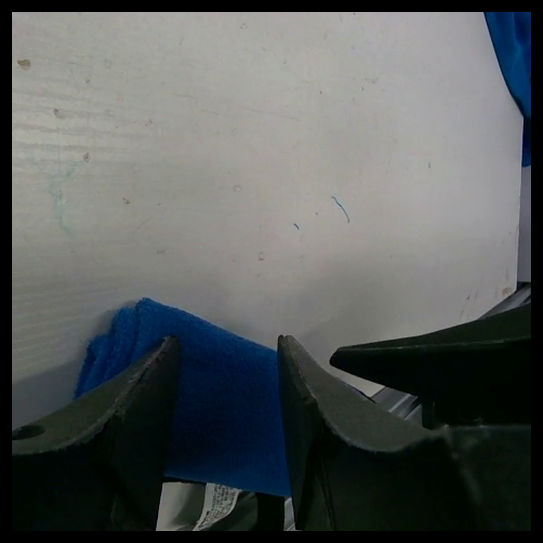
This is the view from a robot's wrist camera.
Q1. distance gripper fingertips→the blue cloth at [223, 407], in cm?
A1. About 2.7 centimeters

